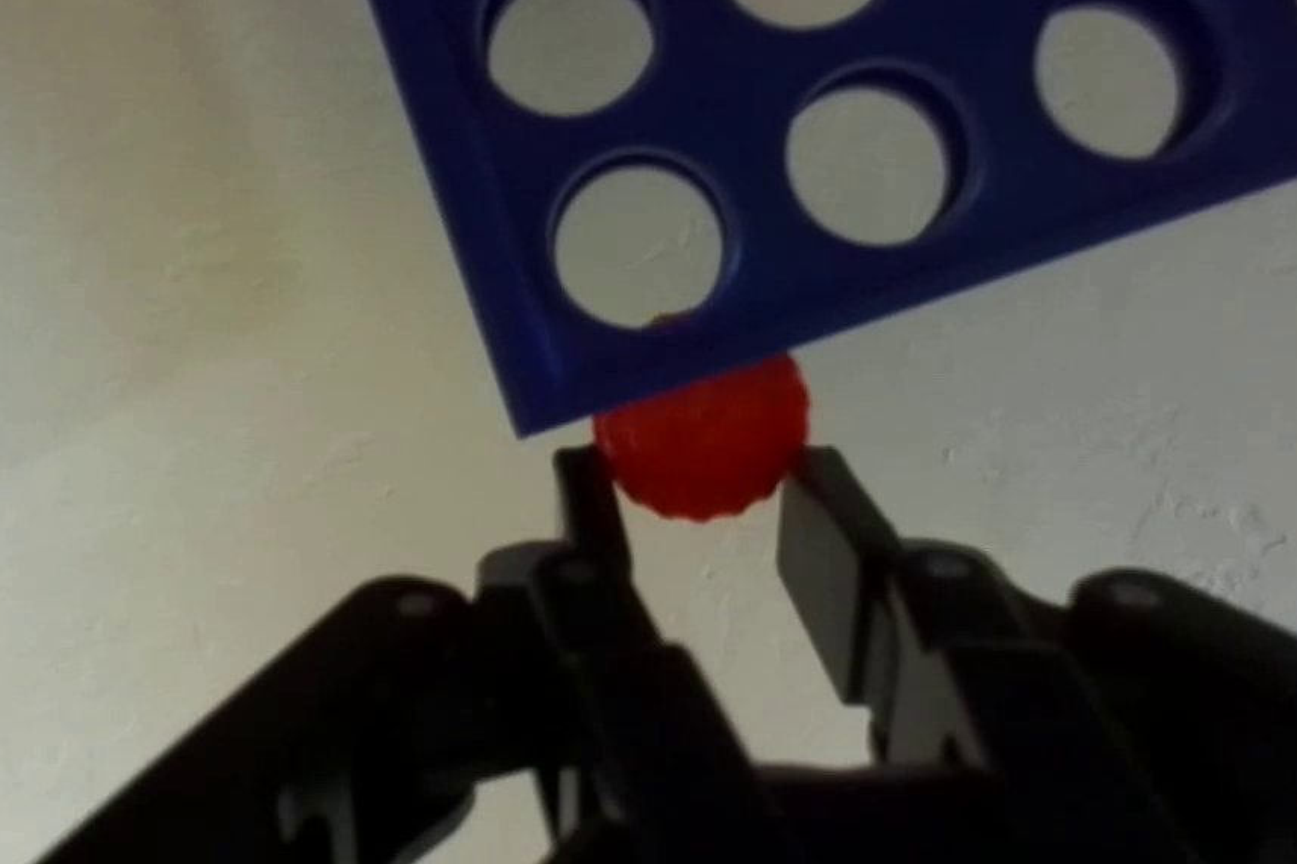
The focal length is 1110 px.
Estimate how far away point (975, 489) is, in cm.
33.6
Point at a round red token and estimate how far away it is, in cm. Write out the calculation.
Location: (701, 444)
Edges: (691, 387), (734, 513)
Size in the image = sqrt((734 - 691)^2 + (513 - 387)^2) = 133 px
True size ≈ 2.0 cm
Distance from the camera = focal length * true size / size in the image = 1110 * 2.0 / 133 = 16.7 cm
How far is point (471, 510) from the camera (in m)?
0.347
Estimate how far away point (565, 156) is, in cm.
16.1
